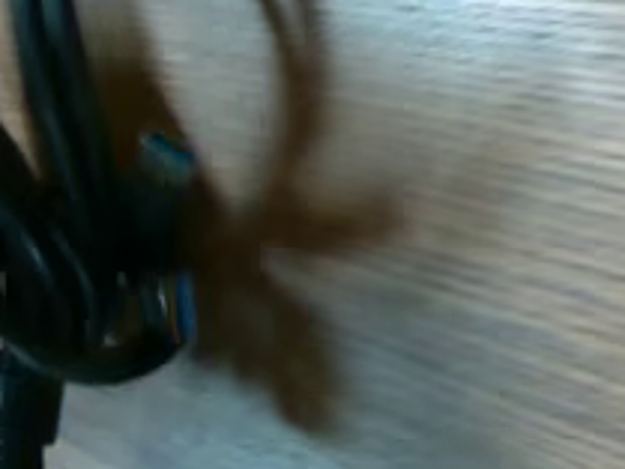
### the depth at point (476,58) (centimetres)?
Approx. 19.0 centimetres

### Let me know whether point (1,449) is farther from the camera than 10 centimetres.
Yes

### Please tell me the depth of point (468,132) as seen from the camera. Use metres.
Approx. 0.193 metres

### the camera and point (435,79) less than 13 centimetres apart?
No

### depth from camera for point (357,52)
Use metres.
Approx. 0.208 metres

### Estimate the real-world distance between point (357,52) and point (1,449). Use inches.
Approx. 5.0 inches

